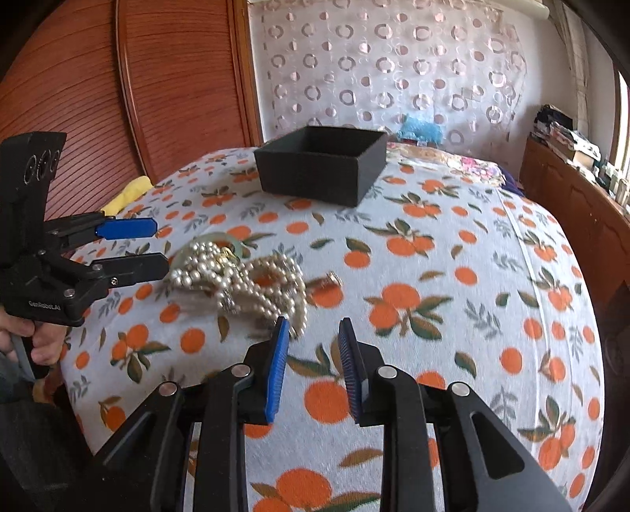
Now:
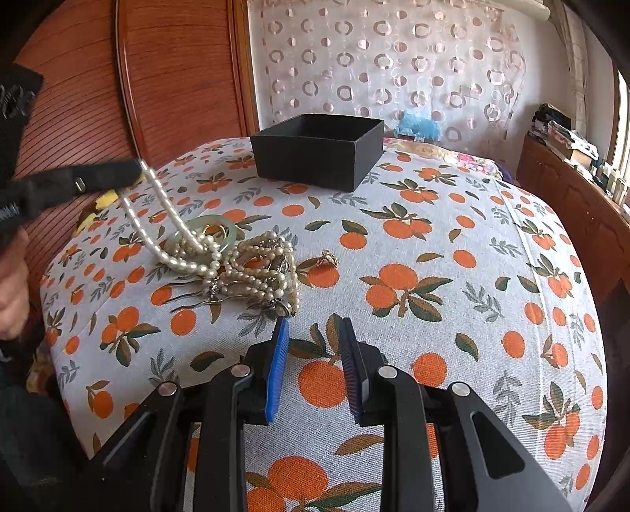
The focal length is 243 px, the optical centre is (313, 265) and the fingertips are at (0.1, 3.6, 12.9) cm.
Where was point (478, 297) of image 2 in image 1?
[478, 314]
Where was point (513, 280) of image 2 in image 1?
[513, 296]
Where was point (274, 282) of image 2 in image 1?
[280, 302]
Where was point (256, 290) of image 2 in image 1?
[263, 308]
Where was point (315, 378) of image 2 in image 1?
[320, 397]
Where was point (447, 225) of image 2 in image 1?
[449, 241]
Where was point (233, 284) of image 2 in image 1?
[241, 300]
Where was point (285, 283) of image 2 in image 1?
[291, 302]
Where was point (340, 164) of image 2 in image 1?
[343, 180]
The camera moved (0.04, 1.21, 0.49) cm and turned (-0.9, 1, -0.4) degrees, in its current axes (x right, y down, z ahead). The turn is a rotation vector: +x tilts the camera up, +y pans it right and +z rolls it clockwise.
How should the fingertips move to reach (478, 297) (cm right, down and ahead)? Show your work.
In image 1: (478, 314)
Lens distortion: too large to triangulate
Estimated depth ≈ 14.2 cm
Right of the camera ≈ 11.6 cm
Down from the camera ≈ 2.2 cm
From the fingertips = (right, down, depth) − fingertips = (11.6, 2.2, 14.2) − (0.1, 3.6, 12.9) = (11.5, -1.4, 1.3) cm
Between the fingers? no
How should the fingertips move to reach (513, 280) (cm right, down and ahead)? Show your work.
In image 1: (513, 296)
Lens distortion: too large to triangulate
Estimated depth ≈ 14.7 cm
Right of the camera ≈ 16.2 cm
Down from the camera ≈ 1.2 cm
From the fingertips = (right, down, depth) − fingertips = (16.2, 1.2, 14.7) − (0.1, 3.6, 12.9) = (16.1, -2.4, 1.8) cm
Between the fingers? no
